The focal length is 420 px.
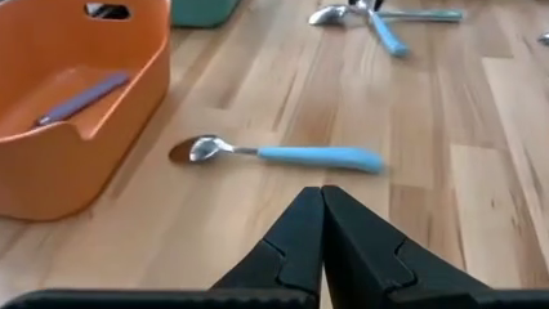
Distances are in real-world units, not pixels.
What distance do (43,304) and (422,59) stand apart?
0.419 meters

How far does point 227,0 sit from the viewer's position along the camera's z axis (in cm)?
46.7

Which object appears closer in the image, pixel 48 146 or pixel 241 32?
pixel 48 146

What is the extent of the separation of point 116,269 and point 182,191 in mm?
66

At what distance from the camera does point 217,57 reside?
16.74 inches

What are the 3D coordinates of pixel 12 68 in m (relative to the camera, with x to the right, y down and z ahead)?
(-0.221, -0.073, 0.353)

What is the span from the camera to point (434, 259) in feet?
0.220

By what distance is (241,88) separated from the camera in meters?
0.380

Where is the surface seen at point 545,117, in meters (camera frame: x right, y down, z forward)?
(0.220, -0.030, 0.329)

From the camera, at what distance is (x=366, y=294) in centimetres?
6.9

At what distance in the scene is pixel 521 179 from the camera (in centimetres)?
28.1

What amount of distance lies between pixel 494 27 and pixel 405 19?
0.320 ft

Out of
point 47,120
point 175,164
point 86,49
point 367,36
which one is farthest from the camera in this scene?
point 367,36

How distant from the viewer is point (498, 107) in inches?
13.47

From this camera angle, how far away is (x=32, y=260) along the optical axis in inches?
9.83

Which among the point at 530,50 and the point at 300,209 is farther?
the point at 530,50

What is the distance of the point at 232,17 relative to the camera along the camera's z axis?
0.495 meters

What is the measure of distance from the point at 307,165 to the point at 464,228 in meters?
0.111

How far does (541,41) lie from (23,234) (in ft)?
1.620

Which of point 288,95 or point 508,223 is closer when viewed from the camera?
point 508,223

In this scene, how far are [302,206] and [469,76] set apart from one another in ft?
1.144

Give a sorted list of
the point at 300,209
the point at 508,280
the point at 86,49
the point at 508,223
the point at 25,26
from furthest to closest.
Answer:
the point at 86,49 → the point at 25,26 → the point at 508,223 → the point at 508,280 → the point at 300,209

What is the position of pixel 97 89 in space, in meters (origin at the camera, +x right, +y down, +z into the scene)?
(-0.155, -0.057, 0.368)
